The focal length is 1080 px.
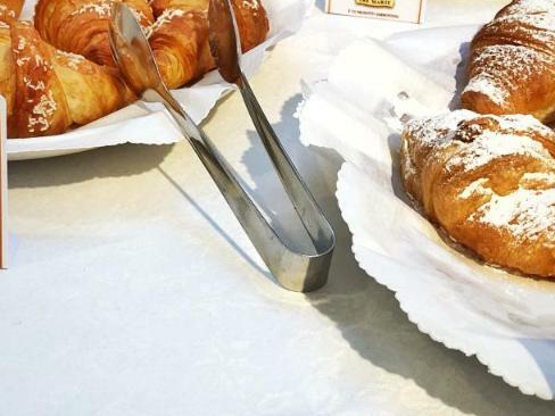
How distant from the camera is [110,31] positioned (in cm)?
86

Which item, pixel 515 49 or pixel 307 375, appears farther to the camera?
pixel 515 49

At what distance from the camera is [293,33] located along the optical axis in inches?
39.5

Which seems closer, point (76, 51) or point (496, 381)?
point (496, 381)

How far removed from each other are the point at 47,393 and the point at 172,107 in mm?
252

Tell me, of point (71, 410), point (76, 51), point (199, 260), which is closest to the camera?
point (71, 410)

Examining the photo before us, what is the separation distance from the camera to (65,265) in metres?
0.74

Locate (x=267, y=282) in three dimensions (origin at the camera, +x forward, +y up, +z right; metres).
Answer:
(0.73, -0.05, -0.01)

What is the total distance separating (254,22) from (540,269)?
1.30 feet

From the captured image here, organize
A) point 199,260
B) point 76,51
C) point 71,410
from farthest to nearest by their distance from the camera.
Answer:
point 76,51 > point 199,260 > point 71,410

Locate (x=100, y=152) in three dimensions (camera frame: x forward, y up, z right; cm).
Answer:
(88, 5, -15)

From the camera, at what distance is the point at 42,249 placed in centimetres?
75

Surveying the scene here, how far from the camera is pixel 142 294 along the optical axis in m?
0.71

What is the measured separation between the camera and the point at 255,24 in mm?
957

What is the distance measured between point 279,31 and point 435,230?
332 millimetres

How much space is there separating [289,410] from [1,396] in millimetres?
165

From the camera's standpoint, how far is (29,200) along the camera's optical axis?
81 centimetres

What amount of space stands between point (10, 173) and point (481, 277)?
0.38 meters

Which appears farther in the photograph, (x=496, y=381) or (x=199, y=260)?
(x=199, y=260)

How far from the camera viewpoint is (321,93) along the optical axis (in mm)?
795

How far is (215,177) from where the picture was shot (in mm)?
745

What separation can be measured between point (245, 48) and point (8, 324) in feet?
1.24

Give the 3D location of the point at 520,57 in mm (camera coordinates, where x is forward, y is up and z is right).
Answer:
(847, 117, 187)
